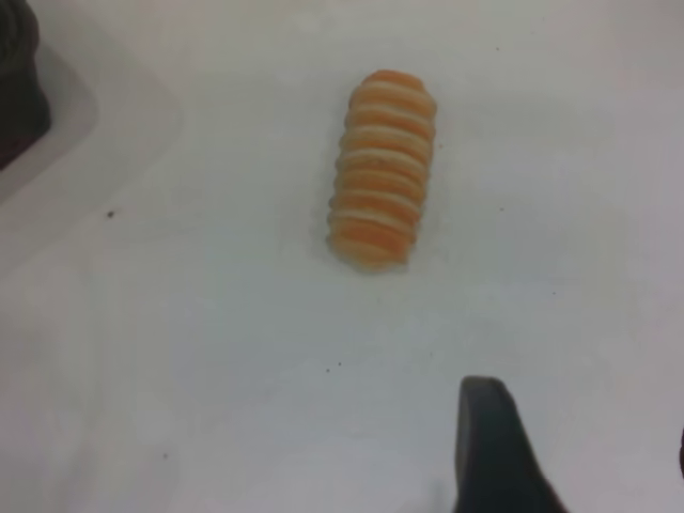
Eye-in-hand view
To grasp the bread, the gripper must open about 63 mm.
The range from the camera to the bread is 422 mm.
